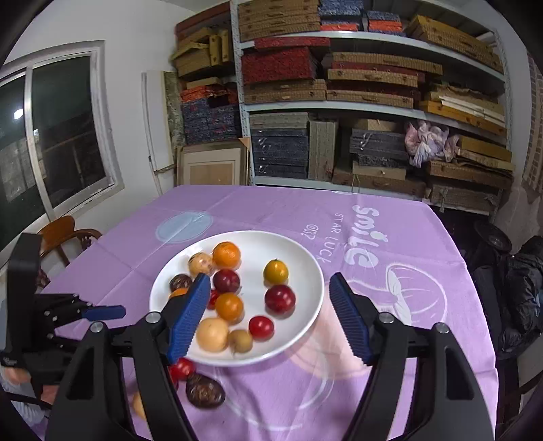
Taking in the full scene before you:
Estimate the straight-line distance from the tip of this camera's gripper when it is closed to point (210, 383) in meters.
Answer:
0.15

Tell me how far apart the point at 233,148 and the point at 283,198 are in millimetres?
900

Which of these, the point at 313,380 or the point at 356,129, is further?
the point at 356,129

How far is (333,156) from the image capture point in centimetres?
124.1

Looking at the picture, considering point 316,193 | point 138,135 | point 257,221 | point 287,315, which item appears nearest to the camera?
point 287,315

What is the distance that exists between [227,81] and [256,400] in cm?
210.8

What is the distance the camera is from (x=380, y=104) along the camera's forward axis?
0.92m

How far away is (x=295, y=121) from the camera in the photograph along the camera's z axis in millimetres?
1200

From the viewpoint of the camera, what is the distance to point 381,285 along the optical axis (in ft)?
0.96

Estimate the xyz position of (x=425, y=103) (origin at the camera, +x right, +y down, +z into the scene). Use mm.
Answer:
(879, -677, 773)

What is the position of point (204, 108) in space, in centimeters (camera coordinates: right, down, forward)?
(-50.6, -90.0, 140.1)

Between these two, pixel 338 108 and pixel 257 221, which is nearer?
pixel 257 221

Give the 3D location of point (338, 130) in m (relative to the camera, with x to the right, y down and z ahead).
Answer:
(0.449, -0.605, 1.200)

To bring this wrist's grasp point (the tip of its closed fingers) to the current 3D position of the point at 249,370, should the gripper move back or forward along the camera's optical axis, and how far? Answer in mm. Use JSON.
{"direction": "forward", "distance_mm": 70}

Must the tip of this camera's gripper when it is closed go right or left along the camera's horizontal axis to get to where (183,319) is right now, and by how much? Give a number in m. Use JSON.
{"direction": "left", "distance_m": 0.036}

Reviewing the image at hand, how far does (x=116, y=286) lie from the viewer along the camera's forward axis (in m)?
0.32

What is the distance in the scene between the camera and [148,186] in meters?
1.40

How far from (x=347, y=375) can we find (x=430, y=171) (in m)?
1.16

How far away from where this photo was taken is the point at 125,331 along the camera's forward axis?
6.2cm

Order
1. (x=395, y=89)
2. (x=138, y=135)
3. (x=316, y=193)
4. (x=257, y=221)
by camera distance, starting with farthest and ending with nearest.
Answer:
1. (x=138, y=135)
2. (x=395, y=89)
3. (x=316, y=193)
4. (x=257, y=221)

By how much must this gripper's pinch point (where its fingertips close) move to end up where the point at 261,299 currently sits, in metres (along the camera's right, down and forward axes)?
(-0.012, 0.073, 0.158)

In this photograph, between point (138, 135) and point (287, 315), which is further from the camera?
point (138, 135)

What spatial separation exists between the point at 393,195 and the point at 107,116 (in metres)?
1.95

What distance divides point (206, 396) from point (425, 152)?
50.30 inches

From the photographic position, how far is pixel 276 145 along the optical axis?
1318 mm

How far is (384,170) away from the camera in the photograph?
1095 millimetres
